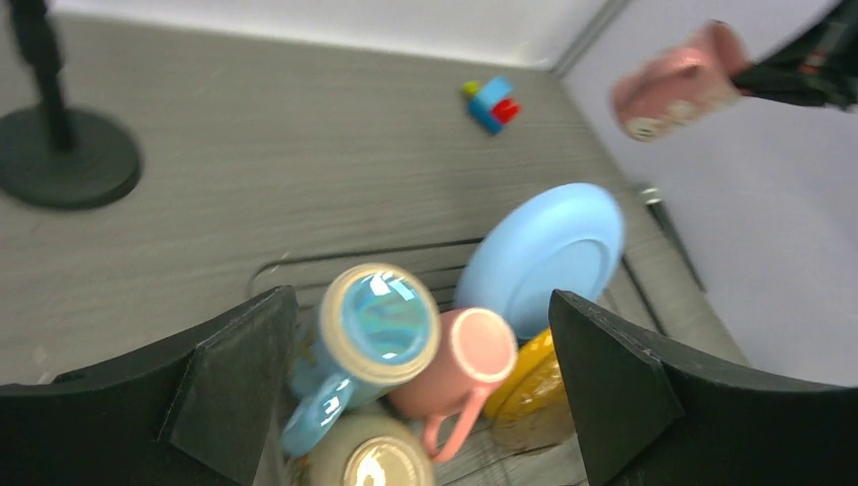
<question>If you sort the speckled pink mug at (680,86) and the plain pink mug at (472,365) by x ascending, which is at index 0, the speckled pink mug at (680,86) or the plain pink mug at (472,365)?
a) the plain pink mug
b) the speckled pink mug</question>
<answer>a</answer>
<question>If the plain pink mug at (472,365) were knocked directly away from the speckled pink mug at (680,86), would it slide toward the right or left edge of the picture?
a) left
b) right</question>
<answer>a</answer>
